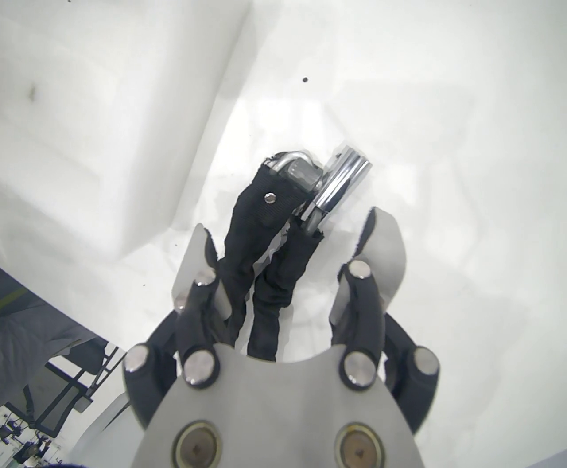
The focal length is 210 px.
| measured distance the lock seen at (343, 183) to pixel (293, 331) | 137 millimeters |
| camera-to-lock seen at (343, 183) distance | 111 millimeters |
| camera-to-pixel (416, 72) distance | 100 millimeters |
| pixel (312, 325) depth from viewpoint | 177 millimeters |
| camera range to pixel (293, 331) | 183 millimeters |
| camera range to pixel (433, 245) | 132 millimeters |
| pixel (218, 308) distance from viewpoint | 85 millimeters |
